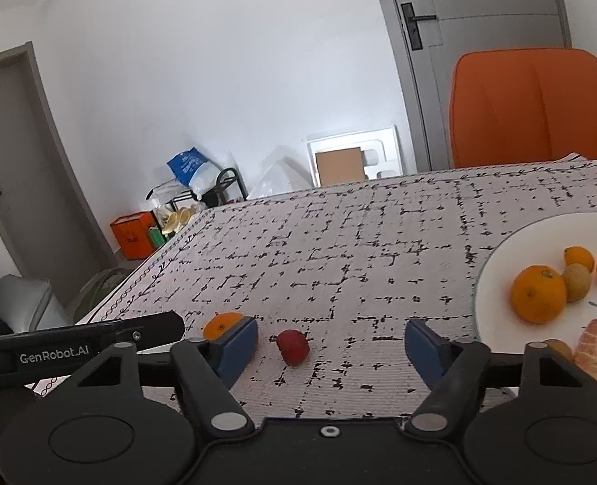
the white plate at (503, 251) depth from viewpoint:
0.21 m.
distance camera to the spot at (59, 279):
2.13 m.
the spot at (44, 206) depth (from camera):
2.02 m.
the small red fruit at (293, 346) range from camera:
0.23 m.
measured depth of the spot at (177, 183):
1.94 m.
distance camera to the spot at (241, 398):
0.22 m.
